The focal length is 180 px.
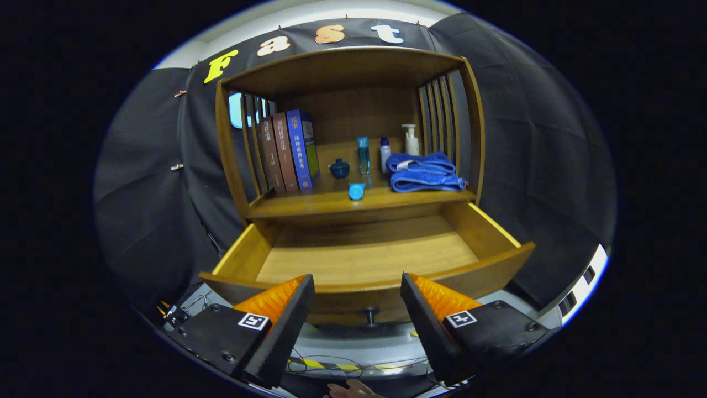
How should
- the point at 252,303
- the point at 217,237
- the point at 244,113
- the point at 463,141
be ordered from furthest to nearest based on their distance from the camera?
1. the point at 217,237
2. the point at 463,141
3. the point at 244,113
4. the point at 252,303

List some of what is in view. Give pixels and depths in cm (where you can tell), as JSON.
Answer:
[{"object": "pump bottle", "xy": [411, 140], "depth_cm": 52.6}, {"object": "small blue cup", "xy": [357, 190], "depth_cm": 37.1}, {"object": "tall clear-blue bottle", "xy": [363, 155]}, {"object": "wooden cabinet", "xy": [348, 72], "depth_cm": 36.0}, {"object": "folded blue towel", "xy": [423, 177], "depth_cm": 36.3}, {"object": "drawer", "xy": [365, 259], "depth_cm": 33.8}]

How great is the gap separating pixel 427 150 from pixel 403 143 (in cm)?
9.7

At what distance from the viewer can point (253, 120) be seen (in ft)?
1.228

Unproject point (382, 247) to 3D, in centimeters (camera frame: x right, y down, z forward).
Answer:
(5.3, 9.9, 36.6)

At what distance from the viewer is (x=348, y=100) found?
544 millimetres

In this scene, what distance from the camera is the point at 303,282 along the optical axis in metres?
0.125

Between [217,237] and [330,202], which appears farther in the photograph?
[217,237]

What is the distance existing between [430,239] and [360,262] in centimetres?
16.5

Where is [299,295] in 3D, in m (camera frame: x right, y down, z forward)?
(-0.039, 0.069, 0.103)

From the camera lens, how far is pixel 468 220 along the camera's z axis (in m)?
0.329

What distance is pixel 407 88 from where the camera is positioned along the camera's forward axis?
51.3 centimetres

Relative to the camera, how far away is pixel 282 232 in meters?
0.446

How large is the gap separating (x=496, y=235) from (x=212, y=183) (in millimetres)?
1409

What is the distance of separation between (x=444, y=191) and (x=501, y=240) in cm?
18.2

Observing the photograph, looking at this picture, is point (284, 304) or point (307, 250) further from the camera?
point (307, 250)

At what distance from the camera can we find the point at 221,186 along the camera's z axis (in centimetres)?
94.9

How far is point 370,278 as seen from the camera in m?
0.292
